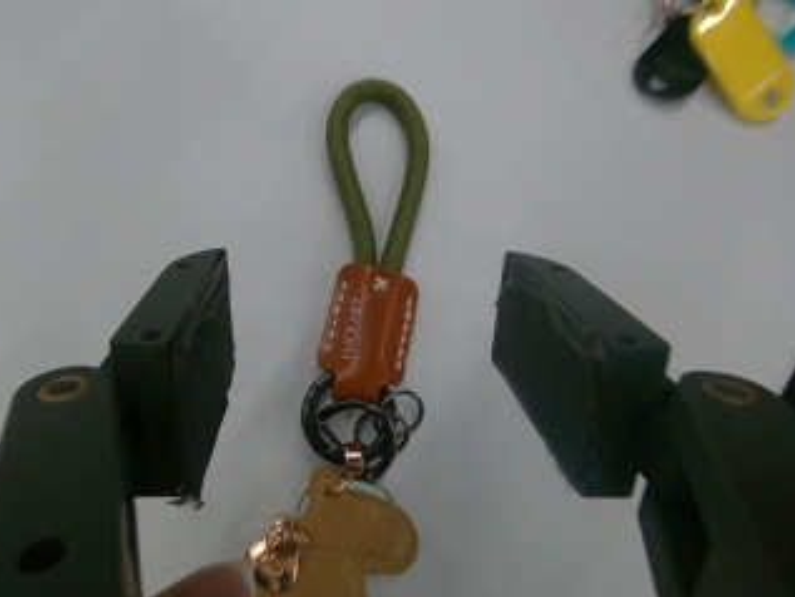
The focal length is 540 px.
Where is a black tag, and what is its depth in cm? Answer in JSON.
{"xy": [668, 68], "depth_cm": 18.3}
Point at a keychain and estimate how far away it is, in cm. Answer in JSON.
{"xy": [347, 538], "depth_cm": 15.0}
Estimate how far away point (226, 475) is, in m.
0.16
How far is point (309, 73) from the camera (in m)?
0.18
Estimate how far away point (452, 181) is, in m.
0.18
